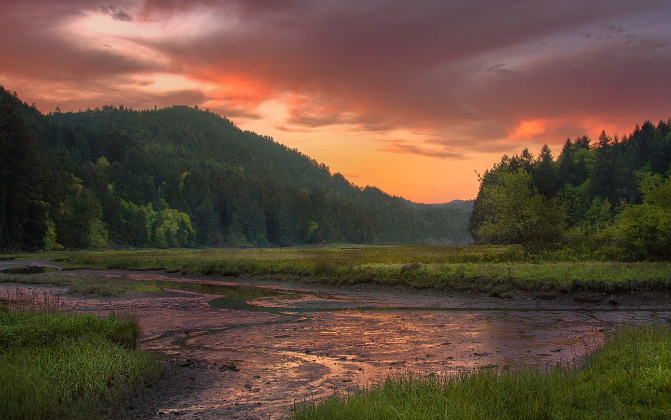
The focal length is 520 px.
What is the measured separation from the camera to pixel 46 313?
1718 centimetres

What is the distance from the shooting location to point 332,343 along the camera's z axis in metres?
17.2

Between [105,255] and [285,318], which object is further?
[105,255]

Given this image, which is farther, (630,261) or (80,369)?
(630,261)

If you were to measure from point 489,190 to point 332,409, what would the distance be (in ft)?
237

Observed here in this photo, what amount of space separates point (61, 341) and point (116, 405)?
4096 millimetres

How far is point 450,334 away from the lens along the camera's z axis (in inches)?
716

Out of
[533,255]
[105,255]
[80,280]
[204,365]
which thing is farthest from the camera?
[105,255]

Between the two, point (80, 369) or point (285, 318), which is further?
point (285, 318)

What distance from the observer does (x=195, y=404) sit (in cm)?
1077

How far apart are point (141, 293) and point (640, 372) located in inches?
1172

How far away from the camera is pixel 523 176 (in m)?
67.8

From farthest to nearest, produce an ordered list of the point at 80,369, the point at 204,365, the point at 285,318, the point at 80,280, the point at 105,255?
the point at 105,255, the point at 80,280, the point at 285,318, the point at 204,365, the point at 80,369

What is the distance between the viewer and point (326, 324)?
21243 mm

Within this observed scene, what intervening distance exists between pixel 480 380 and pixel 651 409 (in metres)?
2.69

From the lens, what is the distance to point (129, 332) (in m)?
16.0

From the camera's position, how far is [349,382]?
1188cm

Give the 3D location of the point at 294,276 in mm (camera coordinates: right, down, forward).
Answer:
(-3202, 5299, 41749)

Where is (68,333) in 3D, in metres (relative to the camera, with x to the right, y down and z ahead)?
(-7.06, 3.29, 14.46)

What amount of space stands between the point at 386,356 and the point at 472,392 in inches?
259

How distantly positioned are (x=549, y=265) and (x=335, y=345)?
2353 centimetres

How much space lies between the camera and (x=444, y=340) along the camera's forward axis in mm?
17017

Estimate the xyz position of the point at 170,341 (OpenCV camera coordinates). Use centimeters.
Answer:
(-548, 440, 1789)
